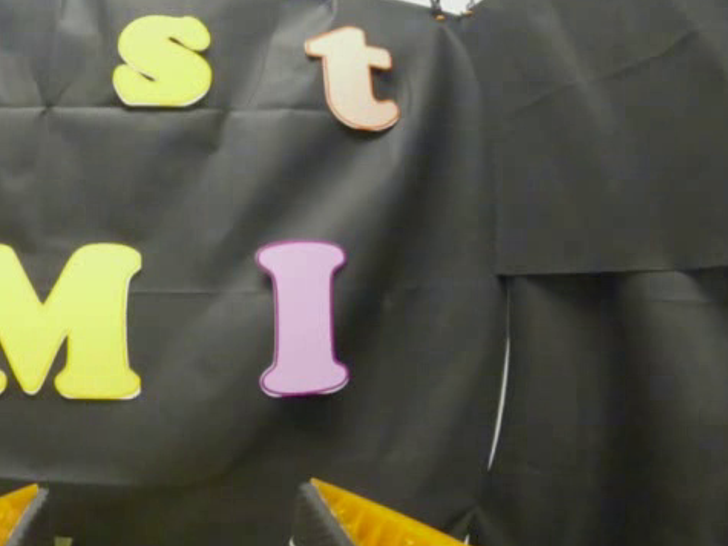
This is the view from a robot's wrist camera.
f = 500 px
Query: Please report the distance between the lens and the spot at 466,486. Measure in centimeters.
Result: 101 cm.
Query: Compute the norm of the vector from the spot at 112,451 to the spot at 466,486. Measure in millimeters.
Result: Roughly 763 mm.
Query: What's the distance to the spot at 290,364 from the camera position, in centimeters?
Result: Around 87 cm.
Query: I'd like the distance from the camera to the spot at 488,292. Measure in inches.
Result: It's 42 in away.
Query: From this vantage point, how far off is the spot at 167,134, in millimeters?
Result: 812 mm or so.
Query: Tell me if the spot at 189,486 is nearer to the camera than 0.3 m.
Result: No.
